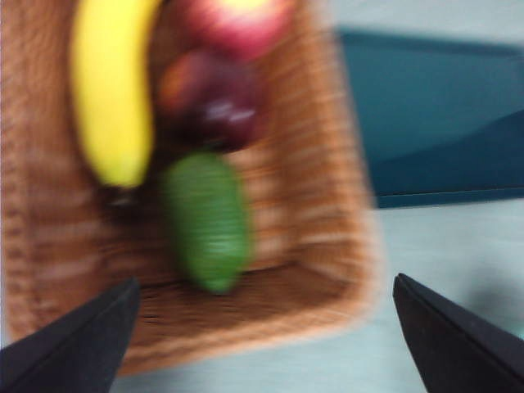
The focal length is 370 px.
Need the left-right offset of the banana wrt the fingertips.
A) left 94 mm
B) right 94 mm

A) left 94 mm

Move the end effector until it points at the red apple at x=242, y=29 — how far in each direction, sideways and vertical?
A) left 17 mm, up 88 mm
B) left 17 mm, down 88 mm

A) left 17 mm, up 88 mm

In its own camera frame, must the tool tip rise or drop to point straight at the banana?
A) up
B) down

A) up

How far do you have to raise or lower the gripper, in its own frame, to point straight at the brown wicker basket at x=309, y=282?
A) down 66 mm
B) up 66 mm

A) down 66 mm

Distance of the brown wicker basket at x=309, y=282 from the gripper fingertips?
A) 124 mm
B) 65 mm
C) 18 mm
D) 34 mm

A) 124 mm

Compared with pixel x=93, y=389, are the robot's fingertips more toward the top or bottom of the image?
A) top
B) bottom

A) top

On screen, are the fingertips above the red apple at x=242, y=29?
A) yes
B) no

B) no

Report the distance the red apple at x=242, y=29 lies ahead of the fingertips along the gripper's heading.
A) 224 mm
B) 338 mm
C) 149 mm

C) 149 mm

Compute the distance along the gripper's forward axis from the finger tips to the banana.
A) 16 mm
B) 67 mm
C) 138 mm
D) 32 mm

C) 138 mm

